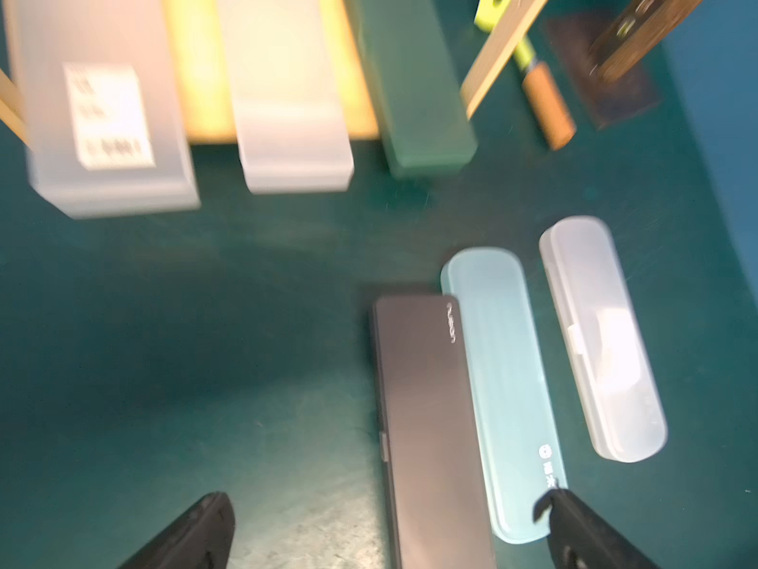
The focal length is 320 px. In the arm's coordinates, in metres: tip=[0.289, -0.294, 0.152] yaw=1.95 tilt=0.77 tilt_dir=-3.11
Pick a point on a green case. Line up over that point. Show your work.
Green case: at (426, 130)
Spot straight below the gripper: (329, 430)
Error right in the image ≈ 0.057 m
Error up in the image ≈ 0.201 m
Image right, in the arm's axes = (cos(yaw), sin(yaw)) = (cos(1.95), sin(1.95)) = (-0.370, 0.929)
Image up, in the arm's axes = (-sin(yaw), cos(yaw)) = (-0.929, -0.370)
Move = error right × image right + error up × image up = 0.057 × (-0.370, 0.929) + 0.201 × (-0.929, -0.370) = (-0.208, -0.021) m
New position = tip + move = (0.289, -0.294) + (-0.208, -0.021) = (0.081, -0.315) m
Length of the move = √((-0.208)² + (-0.021)²) = 0.209 m
Lined up to begin with (within 0.02 m)? 0.209 ≥ 0.02, so no
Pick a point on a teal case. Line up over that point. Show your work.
Teal case: at (484, 275)
Spot straight below the gripper: (329, 430)
Error right in the image ≈ 0.122 m
Error up in the image ≈ 0.112 m
Image right, in the arm's axes = (cos(yaw), sin(yaw)) = (cos(1.95), sin(1.95)) = (-0.370, 0.929)
Image up, in the arm's axes = (-sin(yaw), cos(yaw)) = (-0.929, -0.370)
Move = error right × image right + error up × image up = 0.122 × (-0.370, 0.929) + 0.112 × (-0.929, -0.370) = (-0.149, 0.072) m
New position = tip + move = (0.289, -0.294) + (-0.149, 0.072) = (0.140, -0.222) m
Length of the move = √((-0.149)² + 0.072²) = 0.165 m
Lined up to begin with (within 0.02 m)? 0.165 ≥ 0.02, so no
